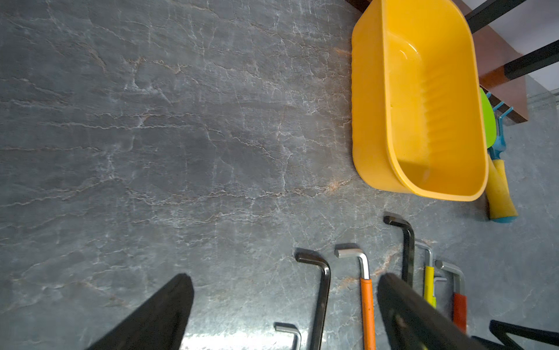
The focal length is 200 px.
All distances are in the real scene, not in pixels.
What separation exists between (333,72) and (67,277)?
12.12 inches

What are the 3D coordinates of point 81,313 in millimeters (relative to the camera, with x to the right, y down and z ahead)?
(-142, 93, 139)

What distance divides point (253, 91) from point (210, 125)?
0.057 meters

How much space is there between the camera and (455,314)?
26.7 cm

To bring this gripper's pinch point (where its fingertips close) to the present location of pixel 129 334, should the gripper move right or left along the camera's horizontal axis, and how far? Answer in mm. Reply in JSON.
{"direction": "left", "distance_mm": 51}

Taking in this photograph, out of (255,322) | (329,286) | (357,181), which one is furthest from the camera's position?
(357,181)

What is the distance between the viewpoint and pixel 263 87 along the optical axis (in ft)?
0.694

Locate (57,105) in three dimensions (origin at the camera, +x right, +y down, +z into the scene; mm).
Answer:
(-170, -48, 148)

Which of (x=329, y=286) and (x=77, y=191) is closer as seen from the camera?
(x=77, y=191)

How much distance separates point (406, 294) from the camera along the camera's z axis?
0.073 m

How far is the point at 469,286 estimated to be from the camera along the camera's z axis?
29.0 centimetres

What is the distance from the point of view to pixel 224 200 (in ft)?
0.598

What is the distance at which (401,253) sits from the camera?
9.88 inches

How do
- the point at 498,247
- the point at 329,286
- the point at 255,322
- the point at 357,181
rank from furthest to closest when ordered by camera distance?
the point at 498,247
the point at 357,181
the point at 329,286
the point at 255,322

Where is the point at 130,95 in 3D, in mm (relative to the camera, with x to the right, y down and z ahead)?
(-128, -61, 166)

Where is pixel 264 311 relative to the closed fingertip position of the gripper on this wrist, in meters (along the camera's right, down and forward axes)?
(-0.016, 0.070, 0.087)

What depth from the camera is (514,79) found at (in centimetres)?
39.2

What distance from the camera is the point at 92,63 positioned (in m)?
0.160

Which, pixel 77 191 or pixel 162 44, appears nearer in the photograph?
pixel 77 191

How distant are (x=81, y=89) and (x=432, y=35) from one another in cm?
39.7

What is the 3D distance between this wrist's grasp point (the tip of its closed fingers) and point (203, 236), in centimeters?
10.3

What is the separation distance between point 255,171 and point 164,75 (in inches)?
4.53

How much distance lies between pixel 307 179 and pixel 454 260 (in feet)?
0.850

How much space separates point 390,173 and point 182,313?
0.186 m

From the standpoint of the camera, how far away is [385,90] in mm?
187

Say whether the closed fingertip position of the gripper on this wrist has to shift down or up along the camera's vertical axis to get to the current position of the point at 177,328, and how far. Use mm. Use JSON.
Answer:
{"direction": "down", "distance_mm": 17}

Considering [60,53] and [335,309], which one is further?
[335,309]
